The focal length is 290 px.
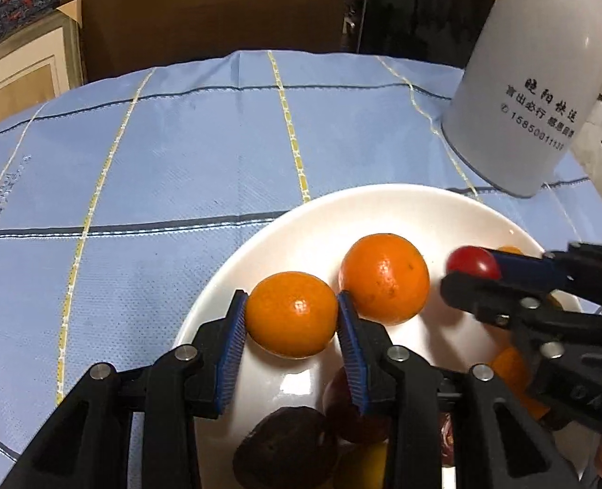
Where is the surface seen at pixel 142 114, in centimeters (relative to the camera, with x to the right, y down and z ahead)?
(-15.2, -12.3, 22.7)

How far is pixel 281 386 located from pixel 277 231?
72 mm

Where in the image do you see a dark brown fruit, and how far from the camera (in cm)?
[286,452], 8.0 cm

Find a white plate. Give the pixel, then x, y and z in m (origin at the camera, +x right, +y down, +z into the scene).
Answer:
[295, 224], at (-0.003, -0.010, 0.139)

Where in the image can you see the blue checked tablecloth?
[130, 163]

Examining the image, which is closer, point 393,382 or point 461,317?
point 393,382

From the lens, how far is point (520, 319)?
3.25 inches

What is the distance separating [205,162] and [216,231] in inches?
2.51

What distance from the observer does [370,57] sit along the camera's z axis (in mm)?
341

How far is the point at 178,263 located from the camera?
15.7 centimetres

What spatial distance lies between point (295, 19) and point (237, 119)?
0.733 m

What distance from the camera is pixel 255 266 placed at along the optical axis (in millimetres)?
128

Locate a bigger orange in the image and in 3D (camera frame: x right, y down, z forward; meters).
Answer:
(384, 278), at (0.035, 0.014, 0.117)

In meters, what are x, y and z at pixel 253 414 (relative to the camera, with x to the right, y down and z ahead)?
(-0.020, 0.074, 0.109)

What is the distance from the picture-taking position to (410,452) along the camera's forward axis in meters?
0.046

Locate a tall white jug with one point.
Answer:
(539, 59)

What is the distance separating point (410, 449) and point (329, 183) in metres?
0.179

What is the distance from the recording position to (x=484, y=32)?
170 millimetres

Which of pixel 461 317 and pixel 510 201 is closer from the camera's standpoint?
pixel 461 317

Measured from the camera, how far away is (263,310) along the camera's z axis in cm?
10.2

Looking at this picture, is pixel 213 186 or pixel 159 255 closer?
pixel 159 255

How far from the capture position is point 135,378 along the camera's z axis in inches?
2.71
